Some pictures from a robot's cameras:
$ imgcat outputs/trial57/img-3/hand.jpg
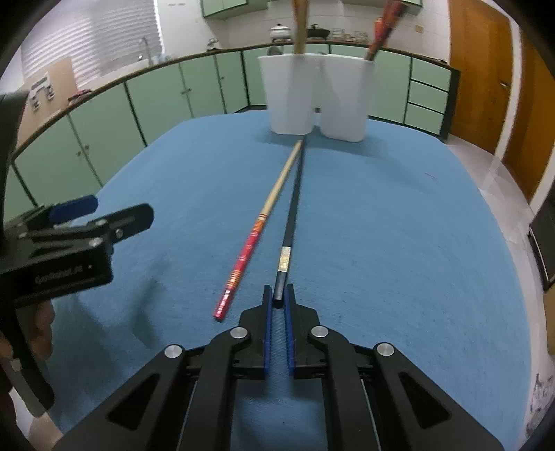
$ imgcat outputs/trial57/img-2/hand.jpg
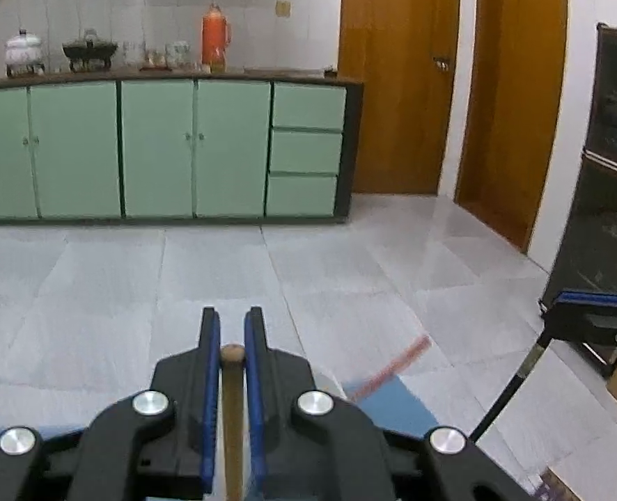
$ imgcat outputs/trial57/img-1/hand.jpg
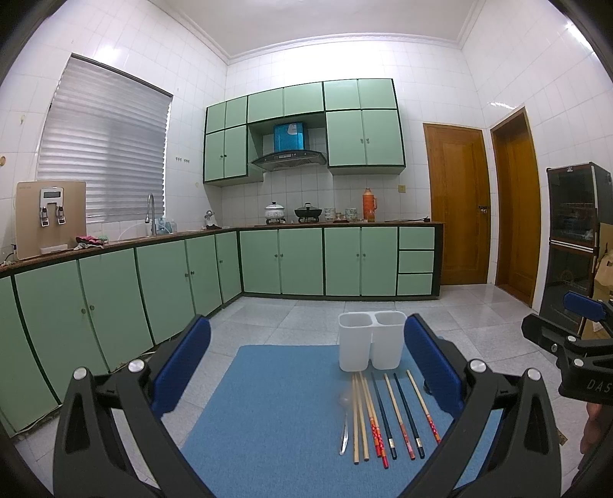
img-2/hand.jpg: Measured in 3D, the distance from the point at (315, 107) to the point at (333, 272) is eighty-one centimetres.
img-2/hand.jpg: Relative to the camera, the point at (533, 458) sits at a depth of one hundred one centimetres.
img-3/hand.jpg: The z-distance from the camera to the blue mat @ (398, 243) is fifteen centimetres.
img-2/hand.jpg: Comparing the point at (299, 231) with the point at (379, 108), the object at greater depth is the point at (379, 108).
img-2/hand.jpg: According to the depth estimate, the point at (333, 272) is one hundred eighty-nine centimetres from the camera.
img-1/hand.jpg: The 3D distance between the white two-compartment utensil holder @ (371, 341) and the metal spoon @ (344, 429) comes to twenty centimetres.
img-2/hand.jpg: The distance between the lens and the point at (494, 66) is two hundred fifty-eight centimetres.
